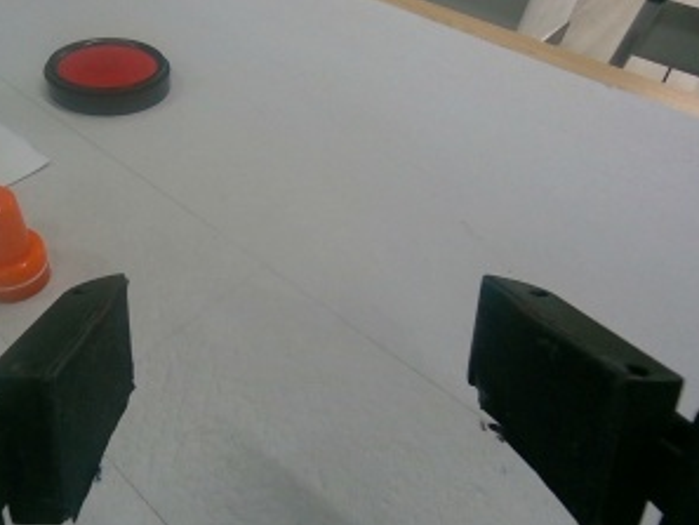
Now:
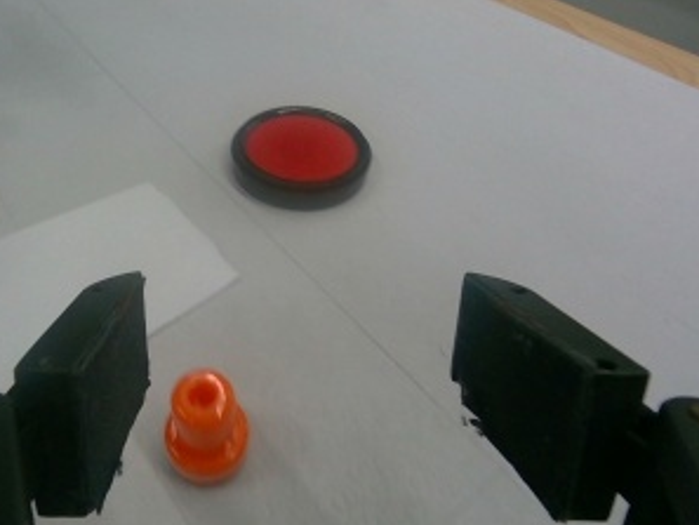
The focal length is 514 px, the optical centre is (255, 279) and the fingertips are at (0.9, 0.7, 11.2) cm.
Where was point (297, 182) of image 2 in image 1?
[104, 88]
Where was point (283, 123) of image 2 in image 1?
[91, 51]
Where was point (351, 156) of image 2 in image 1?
[152, 67]
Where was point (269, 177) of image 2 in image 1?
[79, 88]
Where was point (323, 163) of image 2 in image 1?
[127, 74]
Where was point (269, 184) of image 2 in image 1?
[78, 93]
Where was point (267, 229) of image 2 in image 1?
[78, 130]
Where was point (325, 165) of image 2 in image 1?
[129, 75]
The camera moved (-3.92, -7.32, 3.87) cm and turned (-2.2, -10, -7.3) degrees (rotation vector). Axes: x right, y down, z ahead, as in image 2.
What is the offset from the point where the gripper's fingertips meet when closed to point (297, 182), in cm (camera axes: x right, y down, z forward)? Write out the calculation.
In image 1: (104, 88)
Lens distortion: small
Without the rotation = (104, 88) rotated by (2.2, 10, 7.3) degrees = (222, 60)
Disparity in y = 60 - 182 = -122 px
Pixels from centre = 60 - 279 = -219 px
Depth = (focal length * move down - pixels from centre * move ahead) / disparity = (514 * (-7.32) - (-219) * 3.87) / (-122) = (-3762.48 - (-847.53)) / (-122) = -2914.95 / (-122) = 23.9 cm
Right of the camera = (x - centre x) * depth / focal length = (297 - 255) * 23.9 / 514 = 2.0 cm
Down from the camera = (y - centre y) * depth / focal length = (182 - 279) * 23.9 / 514 = -4.5 cm
Offset = (right, down, depth) - fingertips = (2.0, -4.5, 23.9) - (0.9, 0.7, 11.2) = (1.1, -5.2, 12.7) cm
If I closed now, would that point be between the fingertips? no
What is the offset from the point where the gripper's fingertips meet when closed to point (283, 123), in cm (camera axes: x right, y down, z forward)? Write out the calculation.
In image 1: (91, 51)
Lens distortion: small
Without the rotation = (91, 51) rotated by (2.2, 10, 7.3) degrees = (214, 22)
Disparity in y = 22 - 123 = -101 px
Pixels from centre = 22 - 279 = -257 px
Depth = (focal length * move down - pixels from centre * move ahead) / disparity = (514 * (-7.32) - (-257) * 3.87) / (-101) = (-3762.48 - (-994.59)) / (-101) = -2767.89 / (-101) = 27.4 cm
Right of the camera = (x - centre x) * depth / focal length = (283 - 255) * 27.4 / 514 = 1.5 cm
Down from the camera = (y - centre y) * depth / focal length = (123 - 279) * 27.4 / 514 = -8.3 cm
Offset = (right, down, depth) - fingertips = (1.5, -8.3, 27.4) - (0.9, 0.7, 11.2) = (0.6, -9.0, 16.2) cm
If I closed now, would that point be between the fingertips? no
